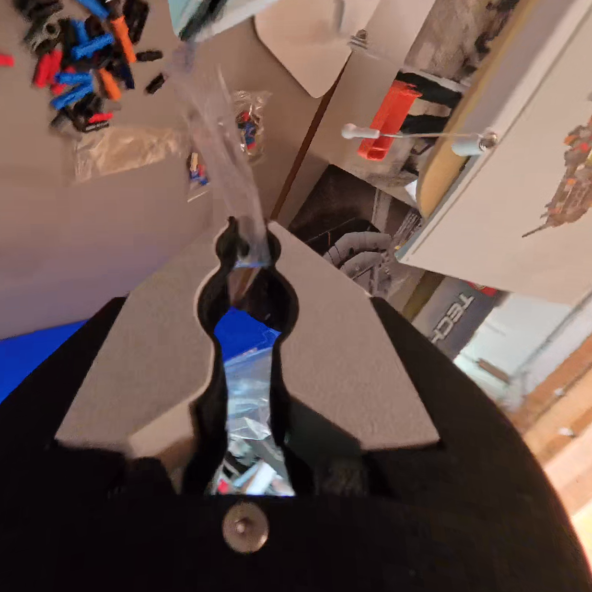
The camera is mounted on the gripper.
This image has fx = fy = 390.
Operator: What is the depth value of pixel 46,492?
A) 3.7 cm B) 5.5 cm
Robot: B) 5.5 cm
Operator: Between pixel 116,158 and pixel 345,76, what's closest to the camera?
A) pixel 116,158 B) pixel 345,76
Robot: A) pixel 116,158
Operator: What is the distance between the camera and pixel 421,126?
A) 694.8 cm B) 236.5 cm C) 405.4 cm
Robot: B) 236.5 cm
